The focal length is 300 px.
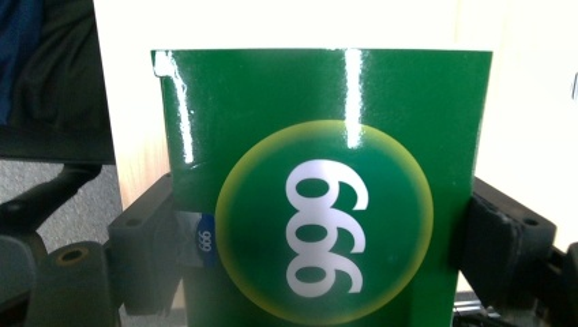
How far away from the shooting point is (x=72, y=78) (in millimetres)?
351

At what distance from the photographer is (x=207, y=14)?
0.927 ft

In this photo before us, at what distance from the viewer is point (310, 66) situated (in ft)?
0.218

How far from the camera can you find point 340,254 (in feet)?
0.251

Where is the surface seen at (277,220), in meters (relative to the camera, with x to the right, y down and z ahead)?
(-0.003, 0.014, 0.075)

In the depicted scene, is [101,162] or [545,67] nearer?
[545,67]

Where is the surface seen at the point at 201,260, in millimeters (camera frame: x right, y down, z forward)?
(-23, 26, 79)

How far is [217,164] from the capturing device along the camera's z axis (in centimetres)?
7.3

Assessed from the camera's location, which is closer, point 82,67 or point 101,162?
point 82,67

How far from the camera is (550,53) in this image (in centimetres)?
30.8

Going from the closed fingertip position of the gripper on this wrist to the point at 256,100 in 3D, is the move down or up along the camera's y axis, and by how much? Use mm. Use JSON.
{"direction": "up", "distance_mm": 21}

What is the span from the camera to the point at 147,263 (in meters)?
0.067

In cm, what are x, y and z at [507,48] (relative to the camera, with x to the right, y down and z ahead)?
(22.7, -11.9, 30.5)

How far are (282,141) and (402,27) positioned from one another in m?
0.284

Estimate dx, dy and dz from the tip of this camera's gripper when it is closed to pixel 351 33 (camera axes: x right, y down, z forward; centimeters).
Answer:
(5.3, -13.5, 18.1)

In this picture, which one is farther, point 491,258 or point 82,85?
point 82,85

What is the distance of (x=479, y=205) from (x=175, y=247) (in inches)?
3.09

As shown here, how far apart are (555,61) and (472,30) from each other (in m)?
0.099

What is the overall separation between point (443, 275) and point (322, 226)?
3.7cm

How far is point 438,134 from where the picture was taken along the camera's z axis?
0.232ft

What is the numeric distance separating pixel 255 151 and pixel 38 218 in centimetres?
43.0

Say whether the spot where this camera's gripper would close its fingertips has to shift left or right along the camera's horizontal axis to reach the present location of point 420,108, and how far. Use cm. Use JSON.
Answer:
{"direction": "right", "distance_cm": 2.2}

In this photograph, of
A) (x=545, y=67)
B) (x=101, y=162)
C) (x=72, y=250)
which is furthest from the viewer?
(x=101, y=162)

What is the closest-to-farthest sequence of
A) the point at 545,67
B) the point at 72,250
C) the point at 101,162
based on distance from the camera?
the point at 72,250
the point at 545,67
the point at 101,162

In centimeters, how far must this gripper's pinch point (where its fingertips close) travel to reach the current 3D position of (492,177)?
31.8

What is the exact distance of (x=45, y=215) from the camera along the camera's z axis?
1.255 feet
